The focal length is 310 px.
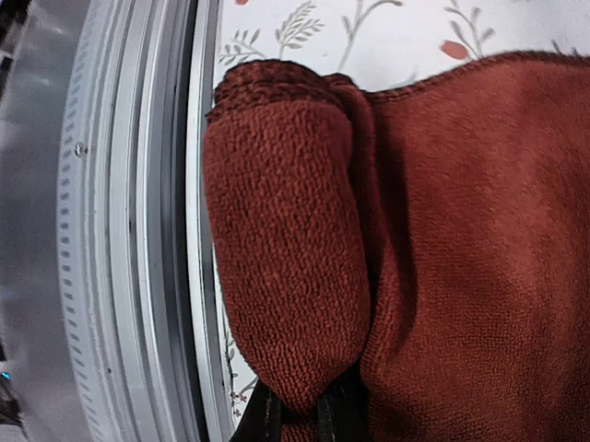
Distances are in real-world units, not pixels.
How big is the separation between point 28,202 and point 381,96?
0.34 meters

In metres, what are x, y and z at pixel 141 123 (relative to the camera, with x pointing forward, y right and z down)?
(0.157, -0.087, -0.053)

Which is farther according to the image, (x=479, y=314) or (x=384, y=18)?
(x=384, y=18)

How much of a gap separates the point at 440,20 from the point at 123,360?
0.24 m

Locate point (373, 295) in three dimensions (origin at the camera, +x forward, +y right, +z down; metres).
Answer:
(0.081, 0.021, 0.021)

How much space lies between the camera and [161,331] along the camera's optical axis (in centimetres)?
15.2

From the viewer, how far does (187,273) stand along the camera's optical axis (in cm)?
16.4

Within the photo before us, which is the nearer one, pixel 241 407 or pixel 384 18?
pixel 384 18

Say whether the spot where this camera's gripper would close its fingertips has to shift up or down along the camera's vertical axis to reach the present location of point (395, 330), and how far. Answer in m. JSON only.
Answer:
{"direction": "up", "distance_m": 0.022}

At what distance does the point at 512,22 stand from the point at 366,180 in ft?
0.27

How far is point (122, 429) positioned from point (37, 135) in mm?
288

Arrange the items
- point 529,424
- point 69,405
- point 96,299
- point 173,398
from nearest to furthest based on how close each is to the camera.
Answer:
point 529,424 < point 173,398 < point 96,299 < point 69,405

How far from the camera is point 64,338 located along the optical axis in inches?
7.98

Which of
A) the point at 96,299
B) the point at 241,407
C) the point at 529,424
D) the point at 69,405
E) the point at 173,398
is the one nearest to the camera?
the point at 529,424

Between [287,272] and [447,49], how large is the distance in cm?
9.2

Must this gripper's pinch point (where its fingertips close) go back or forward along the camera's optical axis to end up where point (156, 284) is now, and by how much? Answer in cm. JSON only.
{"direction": "forward", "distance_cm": 5.9}

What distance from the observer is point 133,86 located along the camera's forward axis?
0.535ft

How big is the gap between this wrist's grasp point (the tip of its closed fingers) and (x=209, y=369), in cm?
8.5

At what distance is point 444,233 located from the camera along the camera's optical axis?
84mm

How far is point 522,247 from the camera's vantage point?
72 mm

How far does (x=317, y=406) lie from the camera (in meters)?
0.07

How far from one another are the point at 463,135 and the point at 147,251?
0.15 meters

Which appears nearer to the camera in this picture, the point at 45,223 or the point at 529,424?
the point at 529,424

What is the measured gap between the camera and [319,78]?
7.6cm

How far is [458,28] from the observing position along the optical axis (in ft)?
0.29

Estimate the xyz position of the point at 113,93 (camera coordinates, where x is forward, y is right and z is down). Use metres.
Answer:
(0.172, -0.120, -0.083)

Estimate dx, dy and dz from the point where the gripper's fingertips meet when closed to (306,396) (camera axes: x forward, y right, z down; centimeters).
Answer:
(-2.2, 0.1, -0.7)
